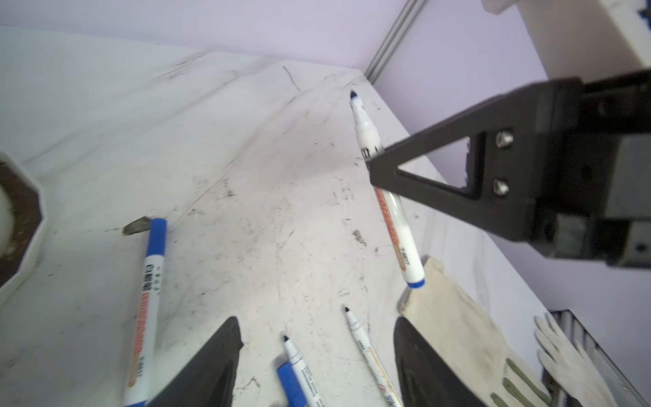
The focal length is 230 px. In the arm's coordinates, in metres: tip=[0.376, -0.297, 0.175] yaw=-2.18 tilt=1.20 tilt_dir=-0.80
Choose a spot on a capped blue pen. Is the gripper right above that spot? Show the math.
Capped blue pen: at (150, 292)
Where the gripper would land: (246, 367)
Error right in the image: about -0.090 m
Error up in the image: about 0.043 m
Image right, in the arm's axes = (cos(yaw), sin(yaw)) = (cos(-2.18), sin(-2.18)) = (-0.572, -0.820)
Image up, in the arm's axes = (-sin(yaw), cos(yaw)) = (0.820, -0.572)
Move = error right * image right + error up * image up = -0.090 * (-0.572, -0.820) + 0.043 * (0.820, -0.572) = (0.087, 0.049) m
Target = tip + move = (0.376, -0.297) + (0.087, 0.049) = (0.463, -0.248) m
Distance to move = sqrt(0.087^2 + 0.049^2) = 0.100 m
Lined up (within 0.02 m)? 0.100 >= 0.02, so no
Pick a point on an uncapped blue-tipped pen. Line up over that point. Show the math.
Uncapped blue-tipped pen: at (398, 228)
Where the gripper would land: (246, 367)
Error right in the image: about 0.052 m
Error up in the image: about 0.057 m
Image right, in the arm's axes = (cos(yaw), sin(yaw)) = (cos(-2.18), sin(-2.18)) = (-0.572, -0.820)
Image up, in the arm's axes = (-sin(yaw), cos(yaw)) = (0.820, -0.572)
Move = error right * image right + error up * image up = 0.052 * (-0.572, -0.820) + 0.057 * (0.820, -0.572) = (0.017, -0.075) m
Target = tip + move = (0.376, -0.297) + (0.017, -0.075) = (0.393, -0.372) m
Distance to move = sqrt(0.017^2 + (-0.075)^2) = 0.077 m
Lined up before moving (within 0.02 m)? 0.077 >= 0.02, so no
